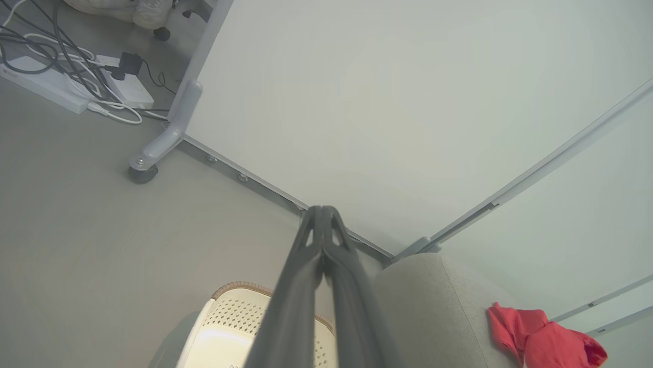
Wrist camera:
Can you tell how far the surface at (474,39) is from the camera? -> The depth is 0.59 m.
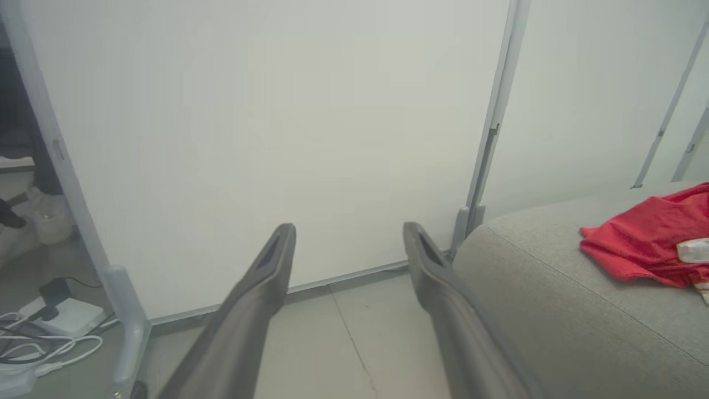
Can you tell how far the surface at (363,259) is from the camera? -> The depth is 0.82 m.
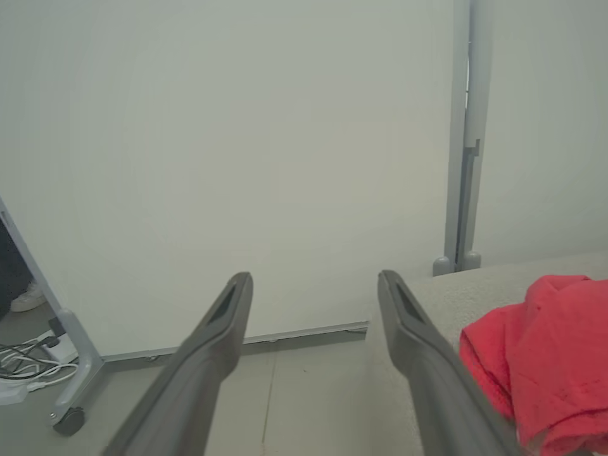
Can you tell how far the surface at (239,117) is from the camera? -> The depth is 0.63 m.
